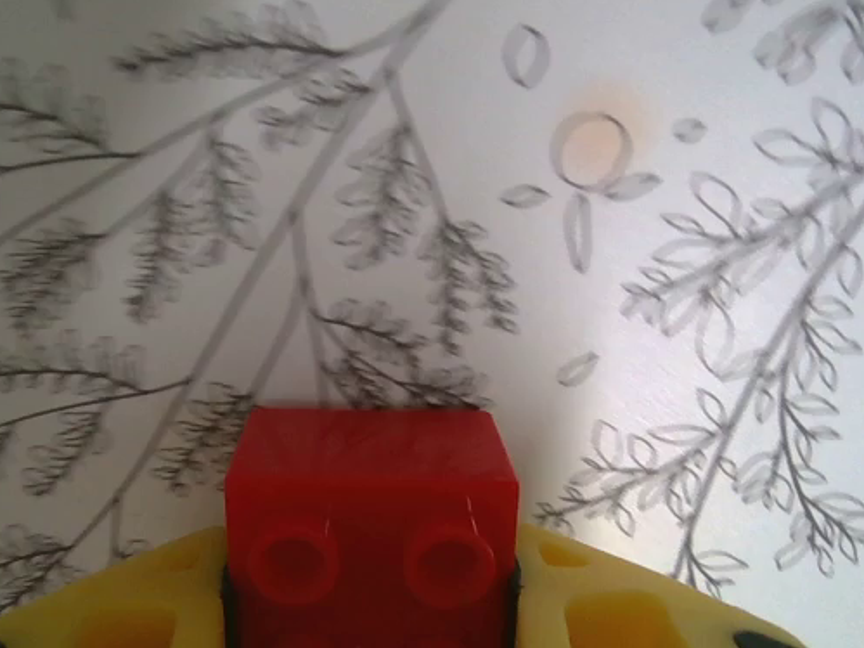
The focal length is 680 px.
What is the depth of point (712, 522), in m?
0.093
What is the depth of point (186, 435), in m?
0.093
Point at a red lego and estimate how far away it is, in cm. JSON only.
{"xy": [373, 527], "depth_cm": 7.3}
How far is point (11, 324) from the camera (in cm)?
9.0
